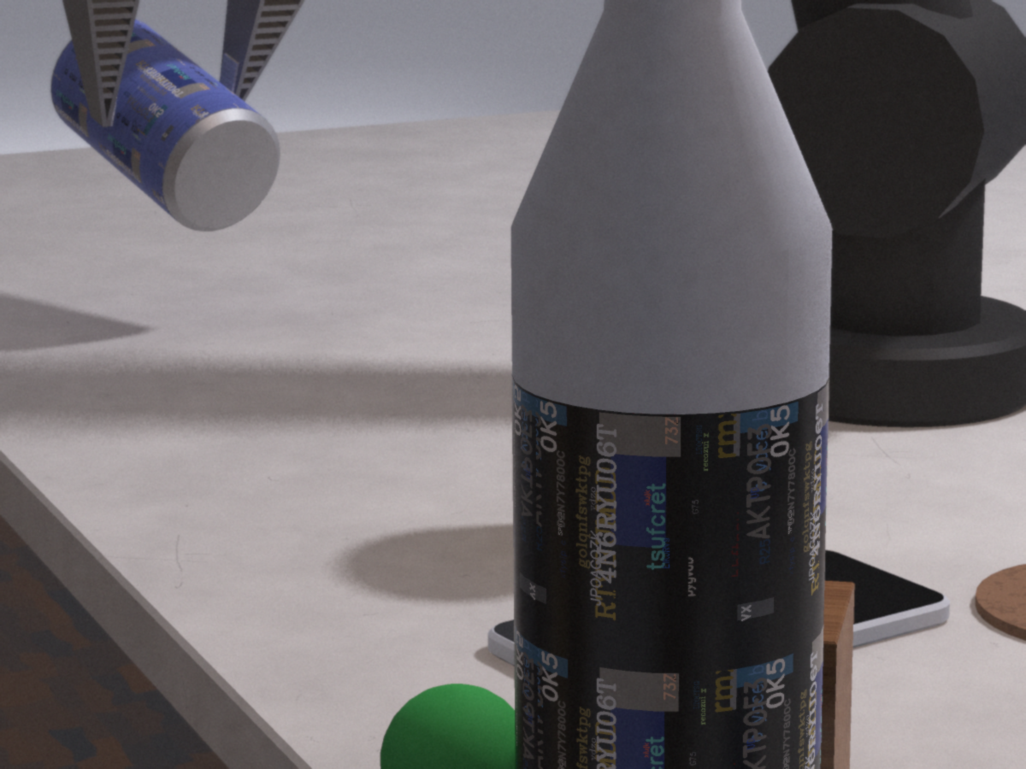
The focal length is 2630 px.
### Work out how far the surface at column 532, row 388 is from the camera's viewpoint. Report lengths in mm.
616

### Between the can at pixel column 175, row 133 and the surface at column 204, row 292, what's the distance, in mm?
164

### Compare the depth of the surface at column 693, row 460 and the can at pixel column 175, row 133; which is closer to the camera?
surface at column 693, row 460

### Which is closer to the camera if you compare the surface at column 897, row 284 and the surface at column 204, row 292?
surface at column 897, row 284

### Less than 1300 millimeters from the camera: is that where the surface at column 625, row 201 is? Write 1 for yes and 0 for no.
1

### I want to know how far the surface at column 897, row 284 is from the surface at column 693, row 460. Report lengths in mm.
563

